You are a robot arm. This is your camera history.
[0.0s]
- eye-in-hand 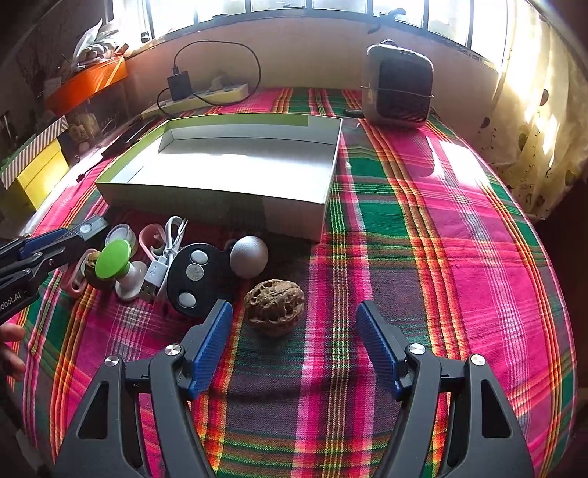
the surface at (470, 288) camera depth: 12.8 centimeters.
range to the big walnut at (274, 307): 10.2 centimeters.
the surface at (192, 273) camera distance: 12.0 centimeters.
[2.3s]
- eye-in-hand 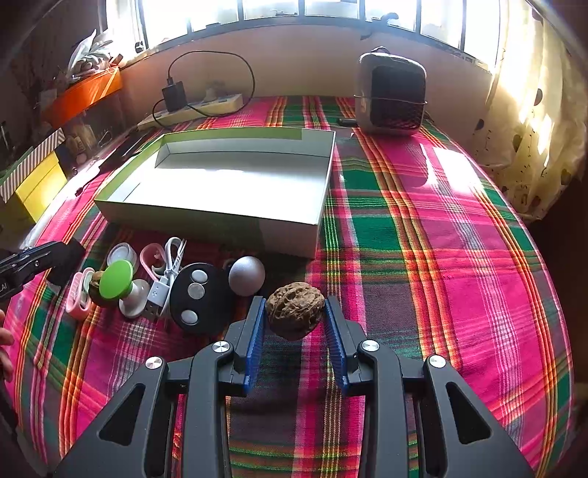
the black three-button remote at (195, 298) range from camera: 12.3 centimeters.
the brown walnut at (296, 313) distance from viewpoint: 10.3 centimeters.
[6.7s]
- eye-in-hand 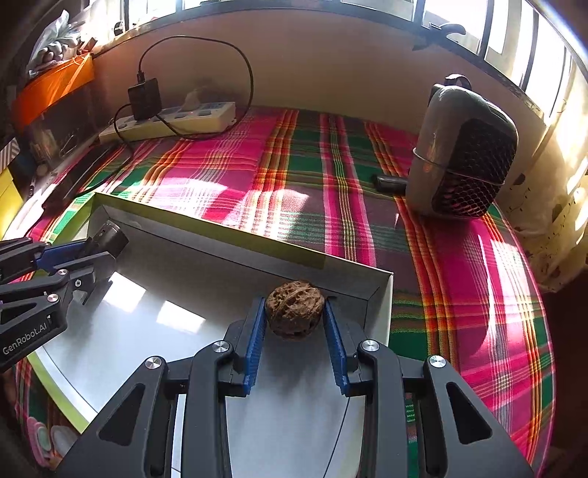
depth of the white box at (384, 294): 11.2 centimeters.
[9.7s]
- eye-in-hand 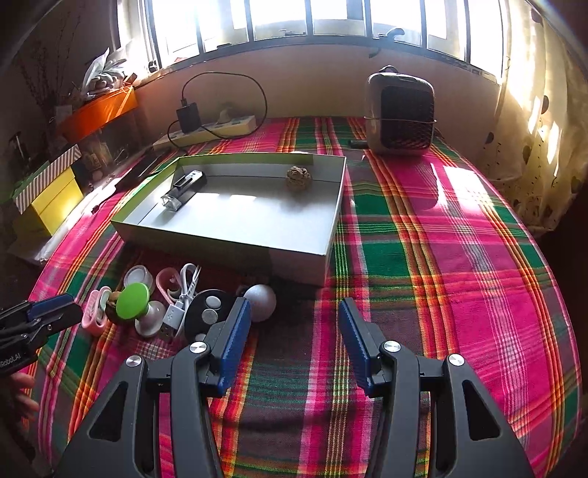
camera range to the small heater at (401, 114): 25.6 centimeters.
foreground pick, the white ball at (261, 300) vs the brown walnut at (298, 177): The white ball.
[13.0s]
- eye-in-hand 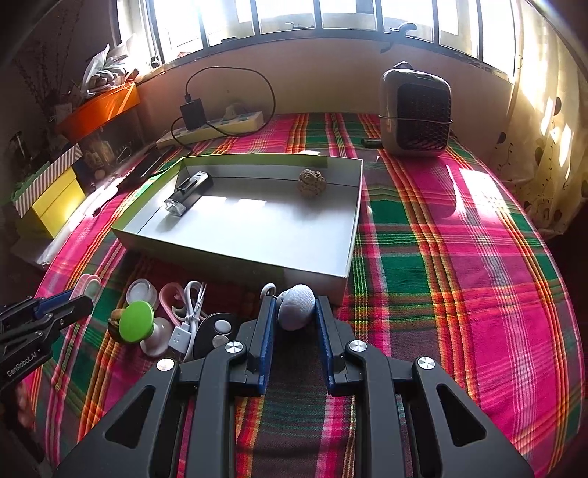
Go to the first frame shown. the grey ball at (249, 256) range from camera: 12.7 centimeters.
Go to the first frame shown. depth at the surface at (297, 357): 11.0 centimeters.
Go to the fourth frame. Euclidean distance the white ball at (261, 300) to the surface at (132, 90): 68.7 centimeters.
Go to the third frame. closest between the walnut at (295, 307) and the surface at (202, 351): The surface at (202, 351).
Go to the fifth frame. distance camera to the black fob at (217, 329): 12.6 centimeters.
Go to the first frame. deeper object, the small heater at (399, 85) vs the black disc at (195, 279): The small heater.
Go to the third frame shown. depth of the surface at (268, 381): 10.7 centimeters.
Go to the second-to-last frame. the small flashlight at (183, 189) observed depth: 25.2 centimeters.
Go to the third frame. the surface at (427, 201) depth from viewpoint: 17.5 centimeters.
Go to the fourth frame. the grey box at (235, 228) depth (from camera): 21.9 centimeters.
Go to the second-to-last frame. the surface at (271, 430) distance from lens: 9.8 centimeters.
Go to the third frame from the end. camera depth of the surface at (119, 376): 9.3 centimeters.
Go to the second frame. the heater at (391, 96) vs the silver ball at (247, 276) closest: The silver ball.
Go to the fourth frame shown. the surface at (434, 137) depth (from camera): 40.1 centimeters.
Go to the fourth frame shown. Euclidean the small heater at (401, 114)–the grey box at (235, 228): 27.5 centimeters.
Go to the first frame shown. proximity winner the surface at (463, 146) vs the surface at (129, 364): The surface at (129, 364).
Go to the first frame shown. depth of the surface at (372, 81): 24.1 centimeters.
